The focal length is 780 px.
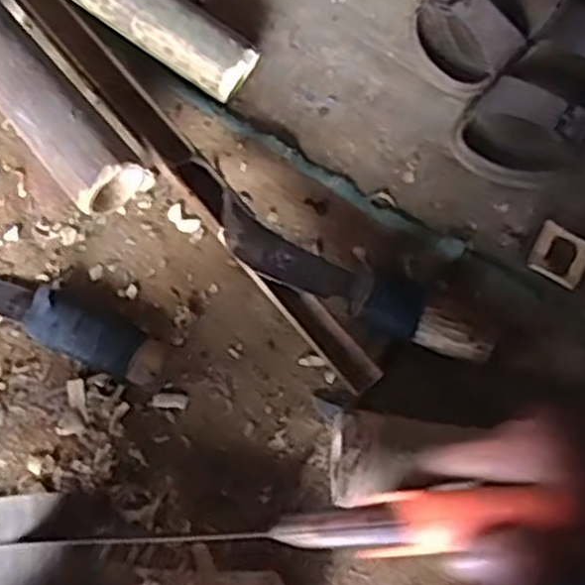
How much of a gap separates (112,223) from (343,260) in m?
0.21

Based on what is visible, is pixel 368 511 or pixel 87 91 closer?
pixel 368 511

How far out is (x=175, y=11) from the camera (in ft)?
2.20

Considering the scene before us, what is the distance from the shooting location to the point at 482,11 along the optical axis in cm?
71.1

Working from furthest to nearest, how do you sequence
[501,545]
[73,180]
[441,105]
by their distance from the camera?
[441,105] → [73,180] → [501,545]

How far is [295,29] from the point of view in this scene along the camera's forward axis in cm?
76.2

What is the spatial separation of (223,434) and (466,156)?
31.3cm

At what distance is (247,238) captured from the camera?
2.021ft

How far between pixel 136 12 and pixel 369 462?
16.76 inches

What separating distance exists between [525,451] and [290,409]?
27.0 cm

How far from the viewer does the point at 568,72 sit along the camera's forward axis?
0.72m

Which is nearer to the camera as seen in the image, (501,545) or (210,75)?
(501,545)

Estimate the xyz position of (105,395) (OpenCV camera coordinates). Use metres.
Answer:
(-0.153, 0.083, 0.635)

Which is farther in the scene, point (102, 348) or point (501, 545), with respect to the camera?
point (102, 348)

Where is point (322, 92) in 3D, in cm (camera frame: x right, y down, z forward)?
(2.9, -19.3, 74.1)

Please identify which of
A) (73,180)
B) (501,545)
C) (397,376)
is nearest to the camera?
(501,545)

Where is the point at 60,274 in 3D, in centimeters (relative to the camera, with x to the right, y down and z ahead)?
(-20.3, -1.6, 66.7)

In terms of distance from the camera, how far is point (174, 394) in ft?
2.10

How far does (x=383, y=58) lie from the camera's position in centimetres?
75.7

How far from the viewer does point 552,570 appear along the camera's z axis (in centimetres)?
38.0

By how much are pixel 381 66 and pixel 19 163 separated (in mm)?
362

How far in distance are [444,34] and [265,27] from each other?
17.4 cm

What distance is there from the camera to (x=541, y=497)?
390mm
